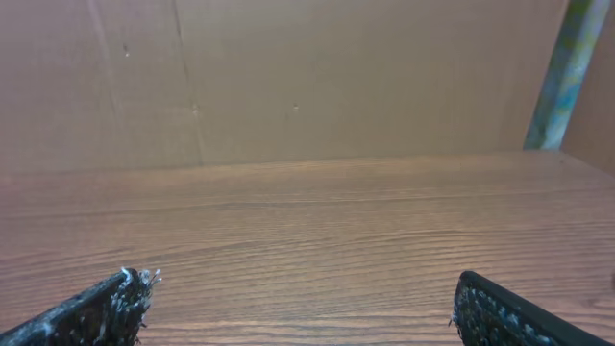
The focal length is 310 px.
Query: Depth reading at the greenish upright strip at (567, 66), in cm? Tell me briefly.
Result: About 57.6 cm.
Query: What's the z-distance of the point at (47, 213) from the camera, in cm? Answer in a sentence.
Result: It's roughly 49.2 cm from the lens.
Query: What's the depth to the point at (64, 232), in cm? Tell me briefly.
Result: Depth: 44.6 cm.
